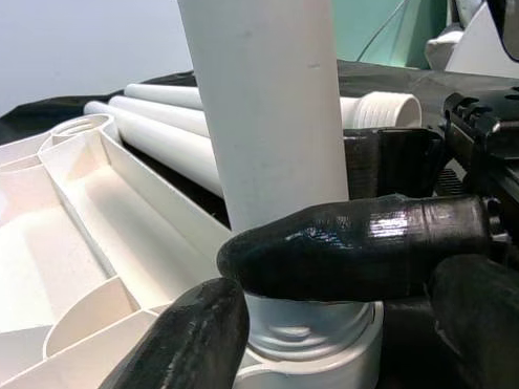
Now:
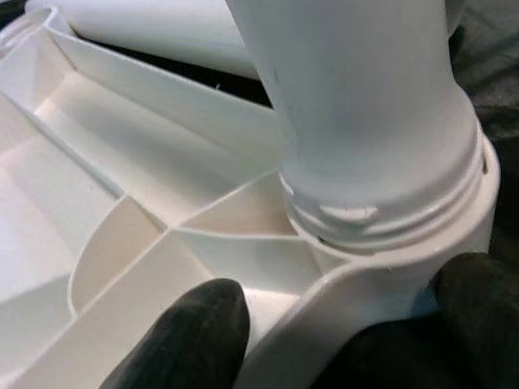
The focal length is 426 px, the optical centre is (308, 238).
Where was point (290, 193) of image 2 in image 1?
hidden
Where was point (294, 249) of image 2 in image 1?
hidden
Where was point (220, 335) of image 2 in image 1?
on the gripper
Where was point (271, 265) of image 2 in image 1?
hidden
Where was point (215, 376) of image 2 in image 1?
on the gripper
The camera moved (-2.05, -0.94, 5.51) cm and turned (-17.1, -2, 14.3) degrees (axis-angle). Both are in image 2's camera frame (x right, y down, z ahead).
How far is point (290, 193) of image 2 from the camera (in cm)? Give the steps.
In image 1: hidden, so can't triangulate
Depth ≈ 9.6 cm
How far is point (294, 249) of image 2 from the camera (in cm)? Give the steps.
In image 1: hidden, so can't triangulate
Depth ≈ 10.6 cm
